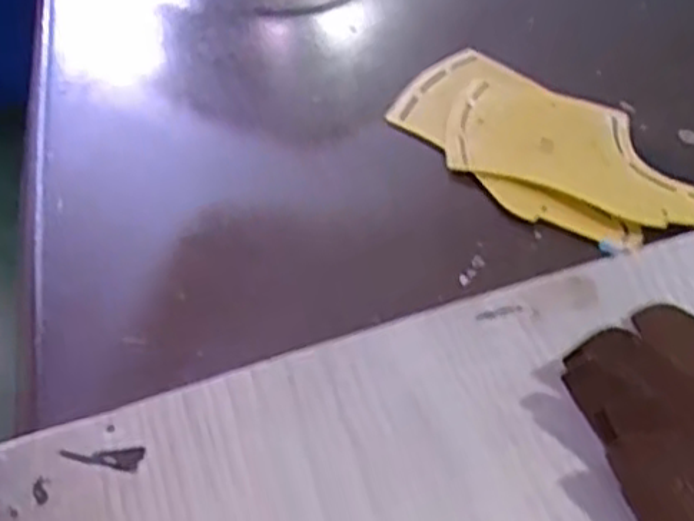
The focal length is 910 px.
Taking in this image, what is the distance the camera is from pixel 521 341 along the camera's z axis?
0.314 meters

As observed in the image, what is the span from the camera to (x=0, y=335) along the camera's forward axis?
155.9 centimetres

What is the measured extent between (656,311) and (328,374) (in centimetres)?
11.6

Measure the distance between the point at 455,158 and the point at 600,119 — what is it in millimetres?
70

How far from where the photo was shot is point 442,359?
30.3 centimetres

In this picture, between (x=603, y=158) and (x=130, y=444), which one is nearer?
(x=130, y=444)

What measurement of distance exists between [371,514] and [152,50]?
699 mm

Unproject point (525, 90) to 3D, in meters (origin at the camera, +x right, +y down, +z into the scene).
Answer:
(0.084, -0.079, 0.425)

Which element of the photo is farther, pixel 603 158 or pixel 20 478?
pixel 603 158

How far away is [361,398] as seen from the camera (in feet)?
0.966

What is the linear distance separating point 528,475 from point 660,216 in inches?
5.31

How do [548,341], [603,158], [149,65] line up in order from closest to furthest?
[548,341] → [603,158] → [149,65]

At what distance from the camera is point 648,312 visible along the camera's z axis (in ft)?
1.038

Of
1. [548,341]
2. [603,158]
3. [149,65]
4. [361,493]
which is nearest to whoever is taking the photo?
[361,493]

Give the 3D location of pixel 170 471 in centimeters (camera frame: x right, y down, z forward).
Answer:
(-5.4, 6.4, 27.9)

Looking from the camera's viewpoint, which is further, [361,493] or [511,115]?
[511,115]

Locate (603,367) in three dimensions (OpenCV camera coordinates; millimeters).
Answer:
(80, 33, 285)

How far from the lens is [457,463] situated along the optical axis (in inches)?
10.92

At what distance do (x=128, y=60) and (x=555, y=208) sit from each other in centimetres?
61.8

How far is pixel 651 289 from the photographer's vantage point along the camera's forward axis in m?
0.330

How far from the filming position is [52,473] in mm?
282

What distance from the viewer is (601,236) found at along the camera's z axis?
1.170ft

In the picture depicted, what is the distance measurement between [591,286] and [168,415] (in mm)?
157
